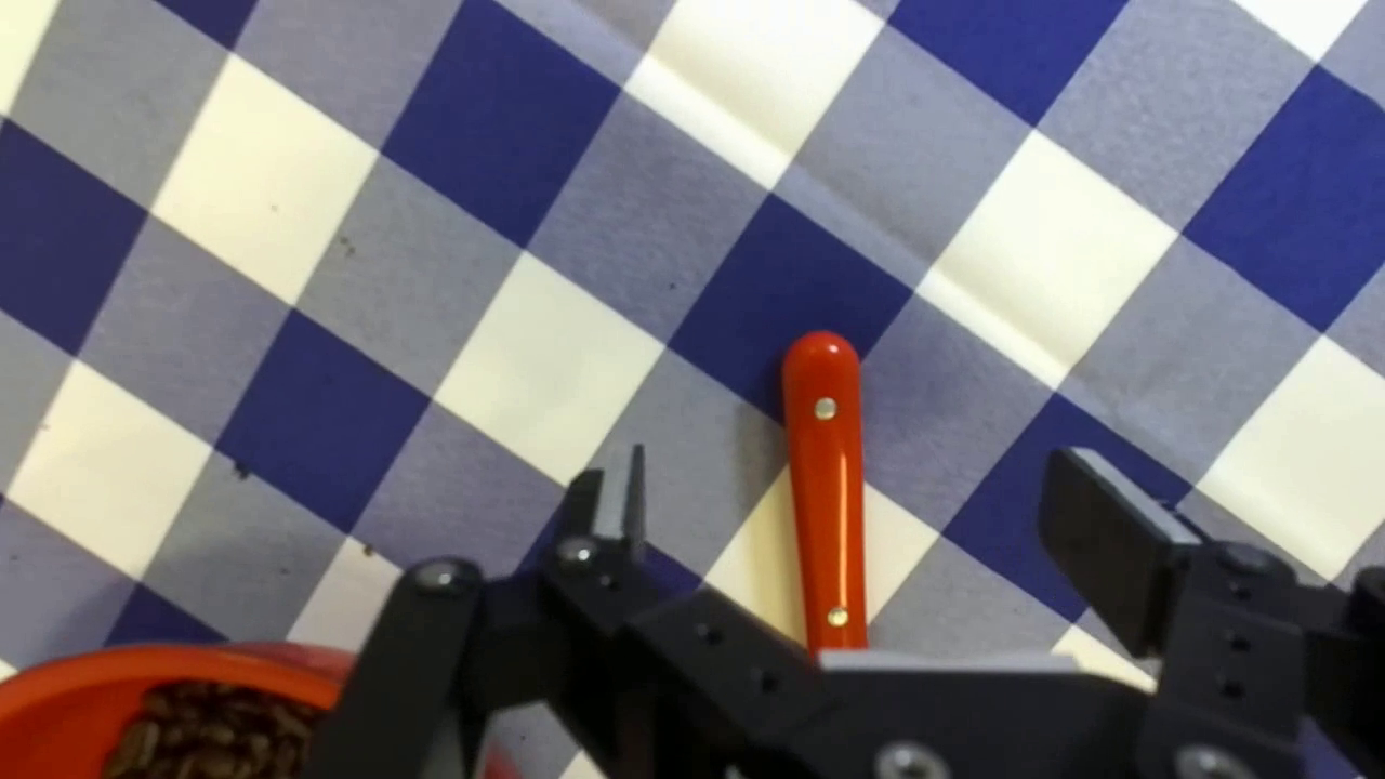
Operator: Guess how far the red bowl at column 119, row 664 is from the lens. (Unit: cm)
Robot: 15cm
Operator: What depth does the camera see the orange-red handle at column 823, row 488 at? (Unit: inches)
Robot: 7in
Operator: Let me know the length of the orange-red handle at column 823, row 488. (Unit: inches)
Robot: 3in
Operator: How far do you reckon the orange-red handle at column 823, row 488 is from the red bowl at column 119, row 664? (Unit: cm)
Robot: 14cm
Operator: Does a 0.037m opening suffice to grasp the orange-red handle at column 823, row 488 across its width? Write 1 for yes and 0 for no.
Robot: 1
